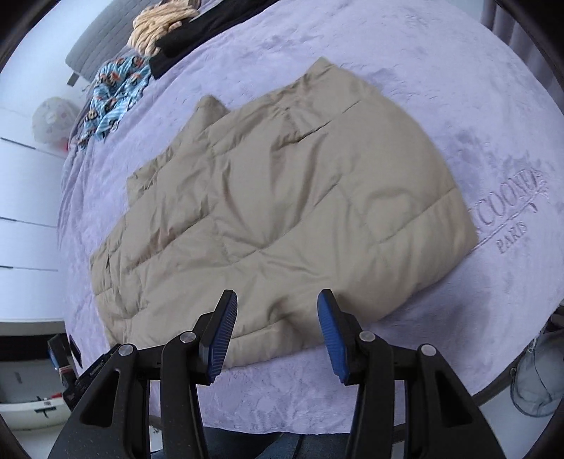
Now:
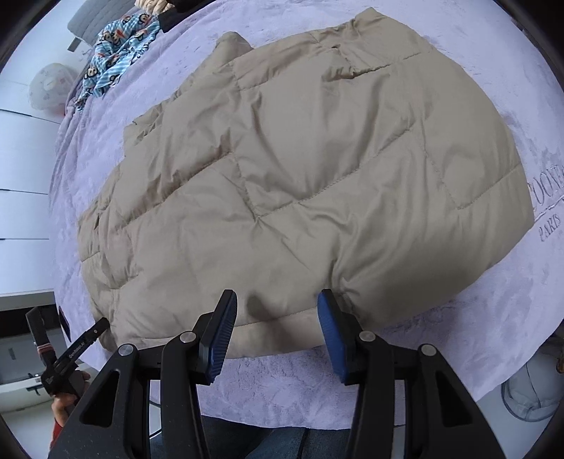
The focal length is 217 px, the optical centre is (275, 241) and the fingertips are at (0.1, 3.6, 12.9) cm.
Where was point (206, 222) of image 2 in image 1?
[196, 267]
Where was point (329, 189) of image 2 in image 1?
[280, 240]
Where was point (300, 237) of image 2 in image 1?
[261, 278]
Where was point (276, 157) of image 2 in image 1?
[241, 218]
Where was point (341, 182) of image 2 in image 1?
[288, 234]
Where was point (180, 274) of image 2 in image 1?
[177, 306]
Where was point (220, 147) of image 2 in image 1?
[201, 210]
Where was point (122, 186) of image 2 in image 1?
[129, 235]
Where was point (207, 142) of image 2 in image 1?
[192, 205]
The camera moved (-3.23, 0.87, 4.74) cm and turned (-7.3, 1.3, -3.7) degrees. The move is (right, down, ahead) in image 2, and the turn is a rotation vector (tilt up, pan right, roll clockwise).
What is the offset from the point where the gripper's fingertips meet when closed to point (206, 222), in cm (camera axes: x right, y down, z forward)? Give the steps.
Match in image 1: (196, 267)
Lens distortion: too large to triangulate
Depth by eye ≈ 14.9 cm
Right of the camera ≈ -4.9 cm
Down from the camera ≈ -1.3 cm
Offset = (right, down, depth) - fingertips = (-4.9, -1.3, 14.9) - (0.1, 3.6, 12.9) = (-5.0, -4.9, 2.0) cm
Would closing now pinch that exact spot? no
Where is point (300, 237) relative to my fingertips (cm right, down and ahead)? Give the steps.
Match in image 1: (261, 278)
Lens distortion: small
Corrected for the turn = (261, 278) rotated by (7.3, -1.3, 3.7) degrees = (255, 249)
Disparity in x = 255 - 300 = -45 px
Pixels from centre = 255 - 275 = -20 px
Depth = (focal length · move right - pixels from centre · move ahead) / disparity = (217 · (-3.23) - (-20) · 4.74) / (-45) = (-700.91 - (-94.8)) / (-45) = -606.11 / (-45) = 13.5 cm
Right of the camera = (x - centre x) · depth / focal length = (300 - 275) · 13.5 / 217 = 1.6 cm
Down from the camera = (y - centre y) · depth / focal length = (237 - 241) · 13.5 / 217 = -0.2 cm
Offset = (right, down, depth) - fingertips = (1.6, -0.2, 13.5) - (0.1, 3.6, 12.9) = (1.5, -3.8, 0.6) cm
Would closing now pinch that exact spot? no
